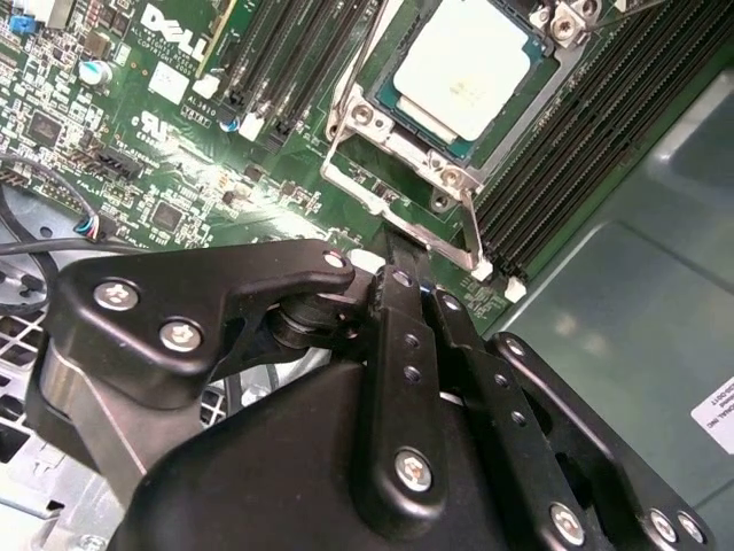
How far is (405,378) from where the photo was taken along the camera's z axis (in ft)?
0.27

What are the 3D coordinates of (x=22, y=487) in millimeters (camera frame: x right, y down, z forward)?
(-129, 81, 169)

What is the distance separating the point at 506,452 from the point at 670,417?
91 mm

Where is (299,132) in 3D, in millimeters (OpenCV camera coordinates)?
(-28, -60, 195)

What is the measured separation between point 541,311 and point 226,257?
0.17 meters

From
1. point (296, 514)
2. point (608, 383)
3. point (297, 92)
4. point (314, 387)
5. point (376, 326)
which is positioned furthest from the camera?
point (297, 92)

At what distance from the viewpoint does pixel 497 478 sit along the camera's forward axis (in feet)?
0.25

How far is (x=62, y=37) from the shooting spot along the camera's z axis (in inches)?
6.94

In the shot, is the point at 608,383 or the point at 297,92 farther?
the point at 297,92

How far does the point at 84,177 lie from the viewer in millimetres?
200

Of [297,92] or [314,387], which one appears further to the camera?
[297,92]

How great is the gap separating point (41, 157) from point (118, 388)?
0.18 metres

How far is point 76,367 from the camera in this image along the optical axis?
0.07 meters

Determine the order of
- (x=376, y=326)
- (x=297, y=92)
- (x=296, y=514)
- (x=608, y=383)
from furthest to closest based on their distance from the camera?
(x=297, y=92)
(x=608, y=383)
(x=376, y=326)
(x=296, y=514)

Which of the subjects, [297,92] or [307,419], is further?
[297,92]

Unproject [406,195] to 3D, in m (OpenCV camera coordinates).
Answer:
(0.019, -0.035, 0.208)

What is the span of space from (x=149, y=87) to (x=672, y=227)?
215 mm

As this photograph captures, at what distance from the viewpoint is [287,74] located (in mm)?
181

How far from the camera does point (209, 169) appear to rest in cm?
20.0

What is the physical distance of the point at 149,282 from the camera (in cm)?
7.8

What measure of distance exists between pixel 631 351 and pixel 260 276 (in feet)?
0.45

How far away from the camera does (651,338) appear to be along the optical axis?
6.15 inches

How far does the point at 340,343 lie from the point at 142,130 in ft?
0.45
